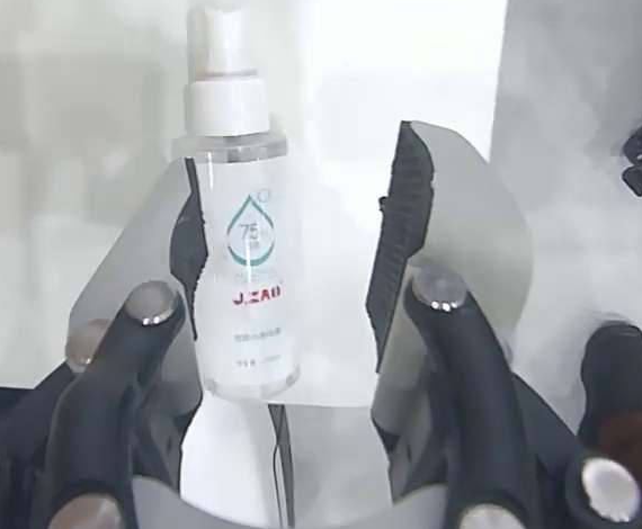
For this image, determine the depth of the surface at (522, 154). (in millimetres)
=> About 838 millimetres.
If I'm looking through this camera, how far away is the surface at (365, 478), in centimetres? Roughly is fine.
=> About 99 centimetres.
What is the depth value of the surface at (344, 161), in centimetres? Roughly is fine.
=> About 21 centimetres.
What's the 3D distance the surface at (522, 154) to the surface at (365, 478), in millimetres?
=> About 601 millimetres.
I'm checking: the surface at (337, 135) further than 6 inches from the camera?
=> Yes.
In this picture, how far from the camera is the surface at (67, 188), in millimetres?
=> About 219 millimetres.
